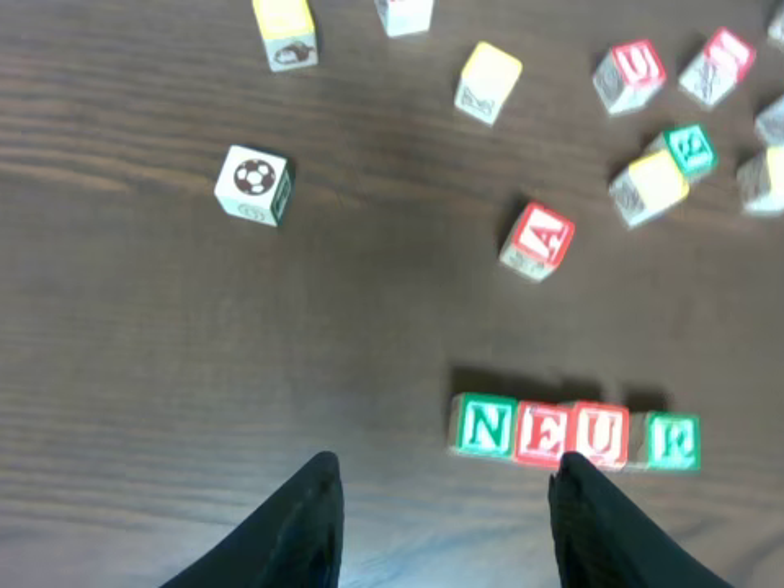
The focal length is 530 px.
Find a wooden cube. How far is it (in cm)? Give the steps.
Pixel: (629, 72)
Opposite edges: (614, 47), (643, 105)
Size in the image = sqrt((643 - 614)^2 + (105 - 47)^2) = 65 px
Physical size ≈ 4.4 cm
Depth = focal length * physical size / size in the image = 530 * 4.4 / 65 = 35.9 cm
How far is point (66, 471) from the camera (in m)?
0.26
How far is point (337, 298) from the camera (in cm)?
30.2
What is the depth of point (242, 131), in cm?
31.7
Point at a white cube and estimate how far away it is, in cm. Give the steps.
Pixel: (717, 71)
Opposite edges: (700, 54), (736, 84)
Size in the image = sqrt((736 - 700)^2 + (84 - 54)^2) = 47 px
Physical size ≈ 3.1 cm
Depth = focal length * physical size / size in the image = 530 * 3.1 / 47 = 35.0 cm
